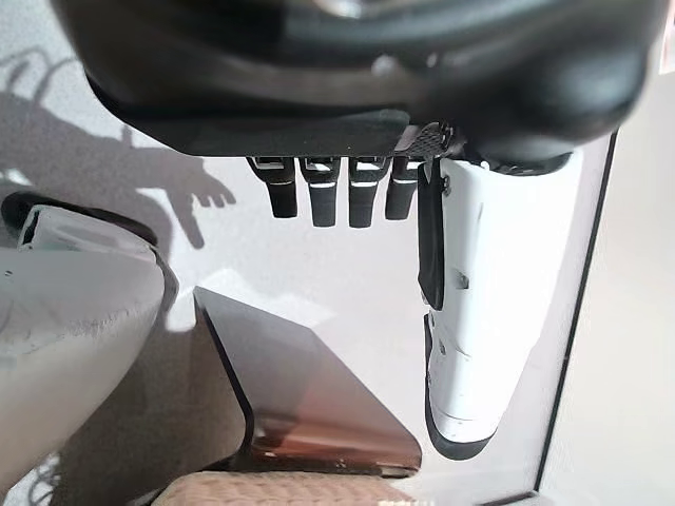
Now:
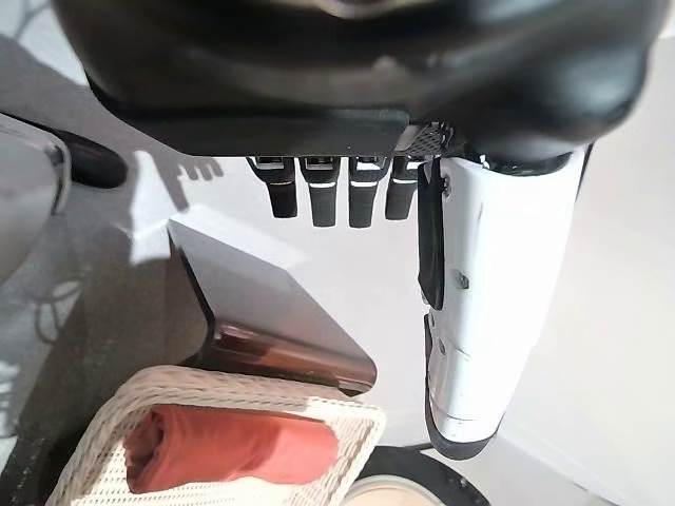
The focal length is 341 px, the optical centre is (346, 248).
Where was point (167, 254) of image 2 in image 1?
[192, 321]
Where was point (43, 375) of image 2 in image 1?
[63, 459]
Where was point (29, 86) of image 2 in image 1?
[64, 164]
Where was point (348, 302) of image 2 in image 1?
[374, 358]
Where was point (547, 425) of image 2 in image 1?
[595, 484]
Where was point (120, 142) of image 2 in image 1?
[149, 212]
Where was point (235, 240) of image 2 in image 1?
[260, 301]
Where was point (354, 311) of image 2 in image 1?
[381, 368]
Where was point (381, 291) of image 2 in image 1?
[408, 344]
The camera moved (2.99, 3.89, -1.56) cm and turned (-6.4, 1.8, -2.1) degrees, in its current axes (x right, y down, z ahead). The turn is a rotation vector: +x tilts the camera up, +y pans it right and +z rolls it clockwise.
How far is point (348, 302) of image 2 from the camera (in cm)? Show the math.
In image 1: (374, 358)
Lens distortion: small
Without the rotation = (374, 358) rotated by (6.4, -1.8, 2.1) degrees = (359, 318)
Shift in y = 318 - 302 = 16 px
Pixels from centre = 318 - 248 = 70 px
Depth = (focal length · move down - pixels from centre · move ahead) / shift = (341 · 3.89 - 70 · (-1.56)) / 16 = (1326.49 - (-109.2)) / 16 = 1435.69 / 16 = 89.7 cm
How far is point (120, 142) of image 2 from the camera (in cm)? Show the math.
In image 1: (149, 212)
Lens distortion: small
Without the rotation = (149, 212) rotated by (6.4, -1.8, 2.1) degrees = (133, 164)
Shift in y = 164 - 142 = 22 px
Pixels from centre = 164 - 248 = -84 px
Depth = (focal length · move down - pixels from centre · move ahead) / shift = (341 · 3.89 - (-84) · (-1.56)) / 22 = (1326.49 - 131.04) / 22 = 1195.45 / 22 = 54.3 cm
